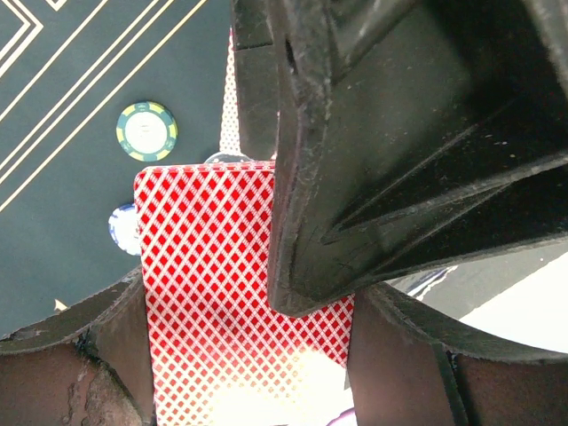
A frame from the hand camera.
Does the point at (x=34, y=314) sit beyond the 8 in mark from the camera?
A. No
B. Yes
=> B. Yes
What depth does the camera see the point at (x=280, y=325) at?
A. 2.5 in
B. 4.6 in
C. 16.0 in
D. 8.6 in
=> B. 4.6 in
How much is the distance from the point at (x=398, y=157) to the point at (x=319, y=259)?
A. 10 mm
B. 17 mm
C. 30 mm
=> C. 30 mm
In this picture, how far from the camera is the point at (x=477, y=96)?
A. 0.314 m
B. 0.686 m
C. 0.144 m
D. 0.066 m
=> D. 0.066 m
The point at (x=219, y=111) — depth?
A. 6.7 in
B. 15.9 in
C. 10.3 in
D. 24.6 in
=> C. 10.3 in
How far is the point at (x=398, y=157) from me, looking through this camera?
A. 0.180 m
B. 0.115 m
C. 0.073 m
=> C. 0.073 m
